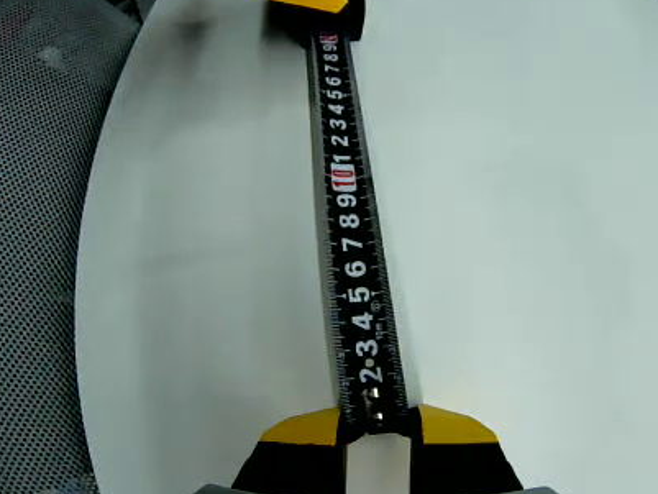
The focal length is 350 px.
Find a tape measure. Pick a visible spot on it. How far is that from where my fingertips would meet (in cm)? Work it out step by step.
Where the fingertips would meet: at (390, 393), depth ≈ 12.5 cm
Tape measure: at (373, 404), depth ≈ 10.7 cm
Forward = object depth - fingertip depth = 10.7 - 12.5 = -1.8 cm
Right of the fingertips ≈ -0.6 cm
Down from the fingertips ≈ -0.5 cm
Distance = sqrt(forward^2 + right^2 + down^2) = sqrt((-1.8)^2 + (-0.6)^2 + (-0.5)^2) = 2.0 cm
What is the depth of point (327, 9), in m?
0.147
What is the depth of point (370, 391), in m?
0.109
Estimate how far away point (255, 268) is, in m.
0.146
